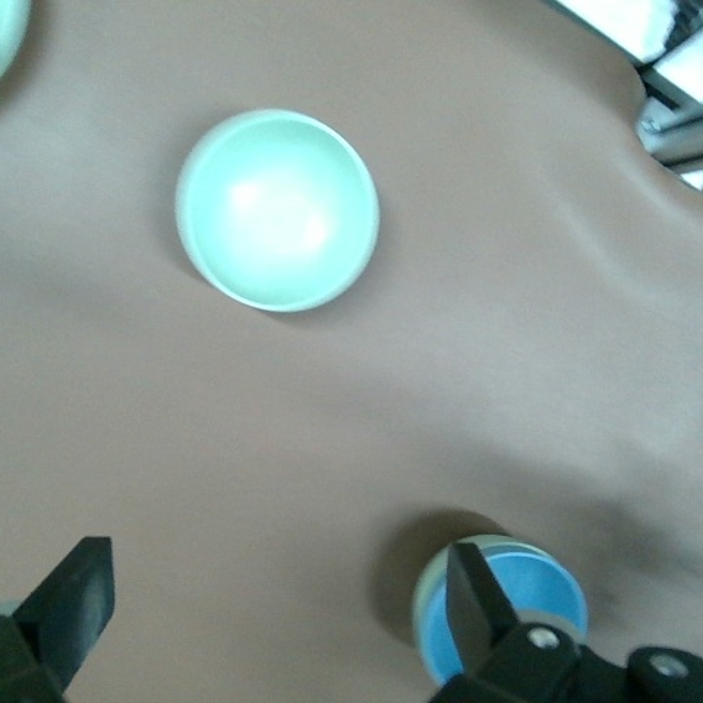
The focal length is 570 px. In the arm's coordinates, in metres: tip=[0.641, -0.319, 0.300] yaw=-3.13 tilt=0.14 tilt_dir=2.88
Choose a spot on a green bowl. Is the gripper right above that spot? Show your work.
Green bowl: at (277, 211)
Where the gripper would land: (255, 388)
Offset right in the picture ≈ 0.022 m
Offset up in the picture ≈ 0.140 m
Picture right, in the arm's axes = (cos(yaw), sin(yaw)) = (cos(-3.13), sin(-3.13)) = (-1.000, -0.012)
Picture up, in the arm's axes = (-sin(yaw), cos(yaw)) = (0.012, -1.000)
Move = offset right × picture right + offset up × picture up = 0.022 × (-1.000, -0.012) + 0.140 × (0.012, -1.000) = (-0.020, -0.140) m
New position = tip + move = (0.641, -0.319) + (-0.020, -0.140) = (0.621, -0.459) m
Distance to move = √((-0.020)² + (-0.140)²) = 0.141 m
Lined up (within 0.02 m)? 0.141 ≥ 0.02, so no
